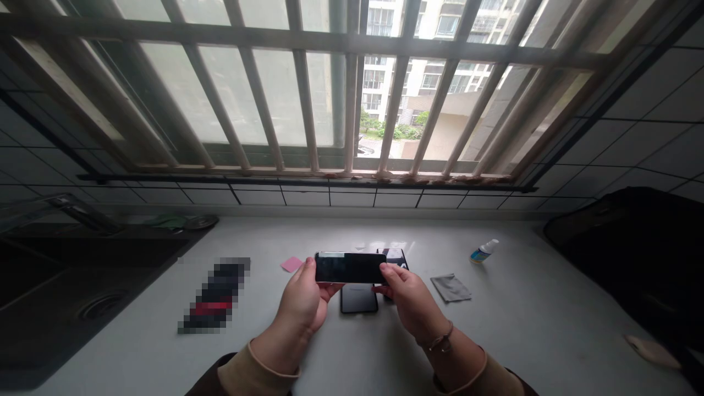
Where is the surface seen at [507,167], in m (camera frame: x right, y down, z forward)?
(0.484, -0.136, 0.569)

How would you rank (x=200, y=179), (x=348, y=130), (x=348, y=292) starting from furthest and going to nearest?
(x=200, y=179) → (x=348, y=130) → (x=348, y=292)

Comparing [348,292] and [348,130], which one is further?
[348,130]

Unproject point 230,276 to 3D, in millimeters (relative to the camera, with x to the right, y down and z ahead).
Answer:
(-285, 232, 396)

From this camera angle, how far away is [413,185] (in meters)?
0.554

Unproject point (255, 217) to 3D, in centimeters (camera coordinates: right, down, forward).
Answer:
(-35.3, 8.6, 61.0)

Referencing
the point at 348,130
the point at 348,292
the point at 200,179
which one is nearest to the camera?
the point at 348,292

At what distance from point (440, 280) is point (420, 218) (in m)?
0.259

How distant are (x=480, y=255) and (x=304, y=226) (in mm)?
529

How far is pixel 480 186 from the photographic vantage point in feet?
1.856

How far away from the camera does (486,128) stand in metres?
0.654

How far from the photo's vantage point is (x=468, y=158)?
76.3cm

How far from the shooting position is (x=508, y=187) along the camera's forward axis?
1.879 feet

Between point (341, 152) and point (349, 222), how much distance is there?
30.3 centimetres

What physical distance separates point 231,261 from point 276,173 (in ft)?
1.051

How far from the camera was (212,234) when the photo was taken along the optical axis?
0.572m

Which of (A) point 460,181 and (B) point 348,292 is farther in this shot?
(A) point 460,181

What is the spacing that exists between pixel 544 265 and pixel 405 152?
573.2 cm

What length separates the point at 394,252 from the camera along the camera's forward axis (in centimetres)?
49.3

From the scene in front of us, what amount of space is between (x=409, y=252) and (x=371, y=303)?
0.199m

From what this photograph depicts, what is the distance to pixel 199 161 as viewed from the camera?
1.689ft

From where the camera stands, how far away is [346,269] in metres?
0.616
